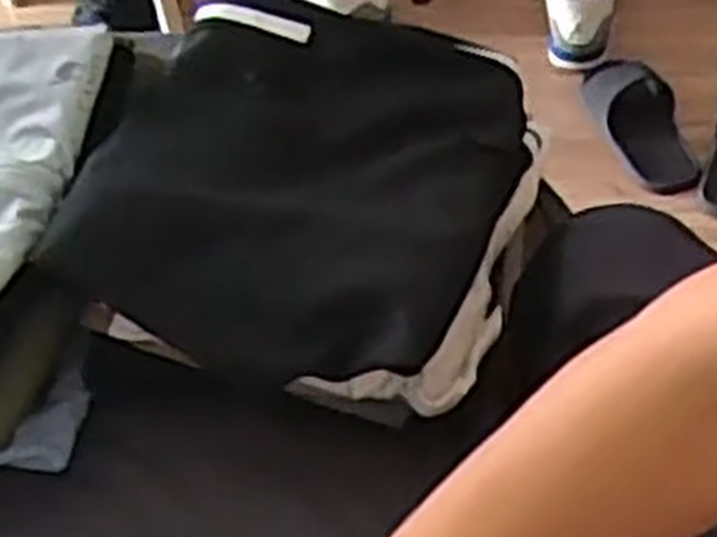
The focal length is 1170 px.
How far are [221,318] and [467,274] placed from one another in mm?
146

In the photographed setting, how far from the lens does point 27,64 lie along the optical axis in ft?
2.636

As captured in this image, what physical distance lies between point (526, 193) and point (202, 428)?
26.9cm

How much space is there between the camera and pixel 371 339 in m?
0.640

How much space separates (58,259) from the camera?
2.244ft

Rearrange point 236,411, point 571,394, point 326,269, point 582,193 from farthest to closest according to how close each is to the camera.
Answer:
point 582,193 > point 236,411 > point 326,269 > point 571,394

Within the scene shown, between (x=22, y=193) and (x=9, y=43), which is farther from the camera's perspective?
(x=9, y=43)

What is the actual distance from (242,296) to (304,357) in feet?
0.172

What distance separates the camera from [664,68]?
163.8 centimetres

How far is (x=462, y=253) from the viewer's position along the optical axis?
69.6 cm

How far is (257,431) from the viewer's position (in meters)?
0.744

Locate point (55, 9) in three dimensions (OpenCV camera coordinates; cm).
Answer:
(-51.7, -44.2, 201.4)

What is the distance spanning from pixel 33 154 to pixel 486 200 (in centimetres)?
30.0

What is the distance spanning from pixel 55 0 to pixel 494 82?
4.634ft

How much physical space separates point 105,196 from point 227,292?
10.2cm

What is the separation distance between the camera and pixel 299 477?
0.721m

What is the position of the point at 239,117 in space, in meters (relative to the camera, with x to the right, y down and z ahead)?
(-0.078, -0.099, 0.773)

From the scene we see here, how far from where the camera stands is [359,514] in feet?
2.276

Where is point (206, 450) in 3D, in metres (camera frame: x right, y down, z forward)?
(-0.096, 0.115, 0.741)

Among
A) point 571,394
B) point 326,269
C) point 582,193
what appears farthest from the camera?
point 582,193

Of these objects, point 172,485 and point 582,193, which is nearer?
point 172,485

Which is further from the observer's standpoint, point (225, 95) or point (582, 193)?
point (582, 193)

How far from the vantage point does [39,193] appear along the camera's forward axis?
29.42 inches
